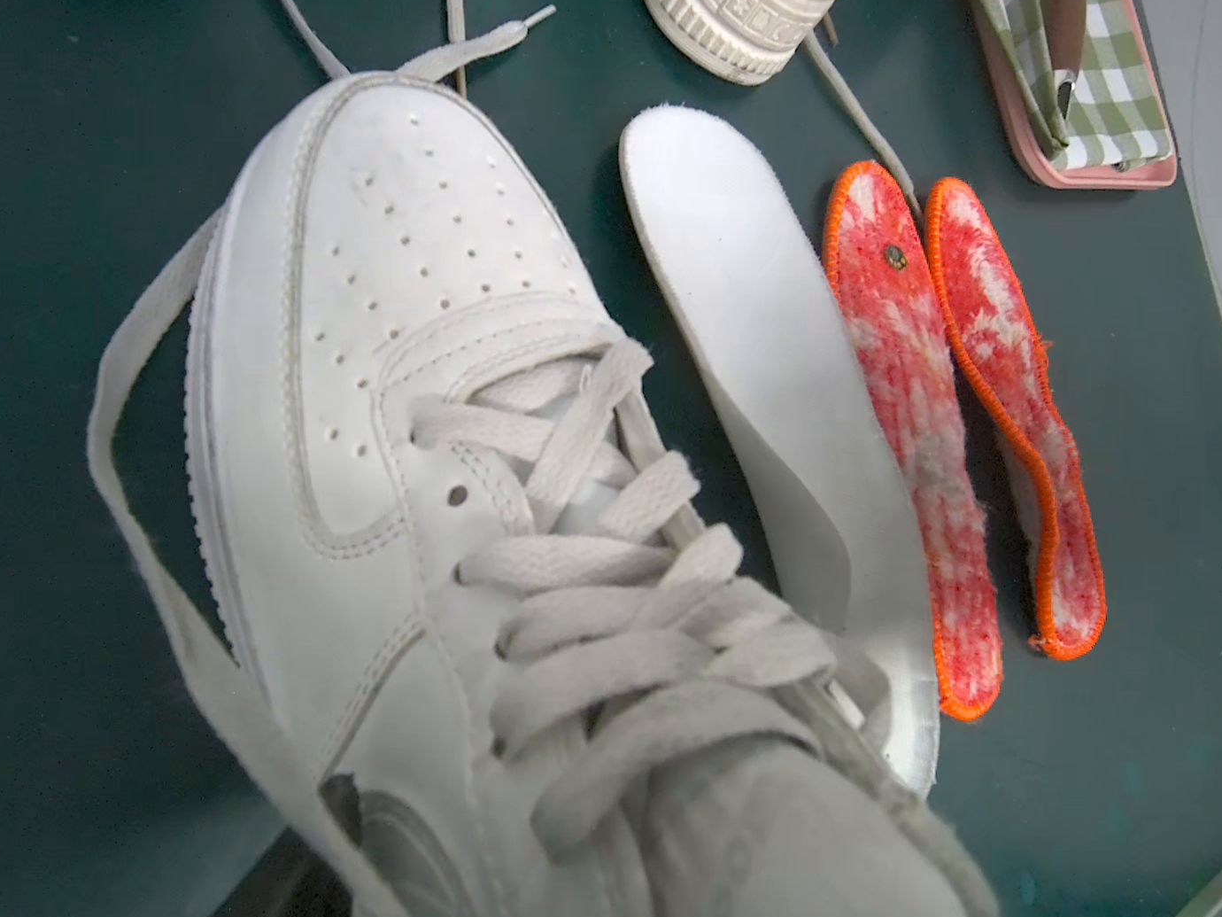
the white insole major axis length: 0.246 metres
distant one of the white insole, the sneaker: The white insole
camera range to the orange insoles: 0.249 metres
